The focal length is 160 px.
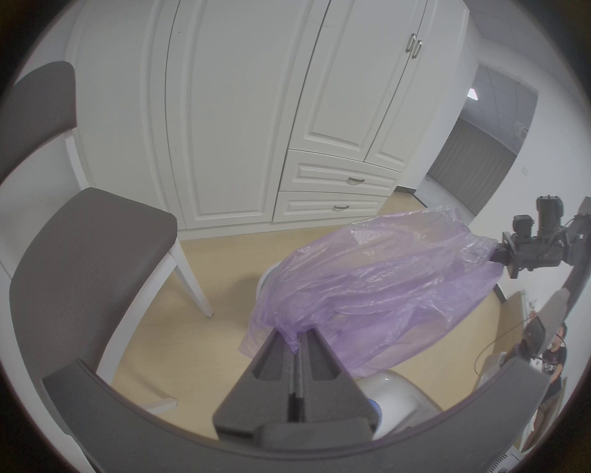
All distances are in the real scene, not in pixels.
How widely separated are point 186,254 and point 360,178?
3.041 ft

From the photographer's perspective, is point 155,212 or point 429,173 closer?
point 155,212

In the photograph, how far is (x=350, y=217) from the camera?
1.018 m

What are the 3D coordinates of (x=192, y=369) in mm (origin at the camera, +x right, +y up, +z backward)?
(-326, -417, -356)

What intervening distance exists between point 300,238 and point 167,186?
668 mm

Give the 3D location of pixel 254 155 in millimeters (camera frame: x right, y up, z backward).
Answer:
(-142, 286, -510)

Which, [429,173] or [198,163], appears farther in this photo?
[429,173]

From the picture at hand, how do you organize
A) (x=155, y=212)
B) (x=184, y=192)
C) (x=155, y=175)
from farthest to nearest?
(x=184, y=192), (x=155, y=175), (x=155, y=212)

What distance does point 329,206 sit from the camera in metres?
0.858

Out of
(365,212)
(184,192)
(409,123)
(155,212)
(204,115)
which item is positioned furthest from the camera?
(365,212)

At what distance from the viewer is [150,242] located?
172 mm

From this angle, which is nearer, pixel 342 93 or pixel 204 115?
pixel 204 115

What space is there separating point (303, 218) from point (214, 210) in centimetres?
45.3

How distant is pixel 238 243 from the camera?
2.469 feet

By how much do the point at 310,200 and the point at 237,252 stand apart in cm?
43.3

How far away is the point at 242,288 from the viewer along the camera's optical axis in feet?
1.980

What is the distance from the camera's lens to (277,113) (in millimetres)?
426

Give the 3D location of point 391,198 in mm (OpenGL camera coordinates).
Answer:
(1149, 468, -1705)

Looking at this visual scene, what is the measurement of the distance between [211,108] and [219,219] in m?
0.435

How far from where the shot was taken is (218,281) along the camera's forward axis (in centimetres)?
59.3

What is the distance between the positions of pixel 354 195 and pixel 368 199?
138 mm

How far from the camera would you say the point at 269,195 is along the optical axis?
2.186 feet

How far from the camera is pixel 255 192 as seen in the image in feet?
2.060
